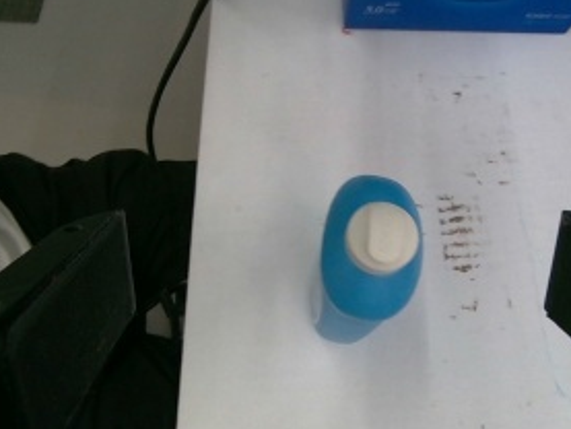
<question>How far is the spot at pixel (370, 192) to the spot at pixel (473, 56)? Measure in meters. Return JSON.</question>
<answer>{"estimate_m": 0.309}</answer>
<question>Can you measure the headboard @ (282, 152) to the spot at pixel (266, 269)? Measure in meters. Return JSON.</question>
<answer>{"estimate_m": null}</answer>
<question>How far is the spot at pixel (390, 283) to the spot at pixel (275, 339)? Measure in meters. Return JSON.</question>
<answer>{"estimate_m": 0.181}</answer>
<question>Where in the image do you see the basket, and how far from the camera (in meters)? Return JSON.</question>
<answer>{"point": null, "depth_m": null}</answer>
<question>Locate the bottle and estimate the distance from the camera (meters). Return JSON.</question>
<answer>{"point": [367, 265], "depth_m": 0.201}</answer>
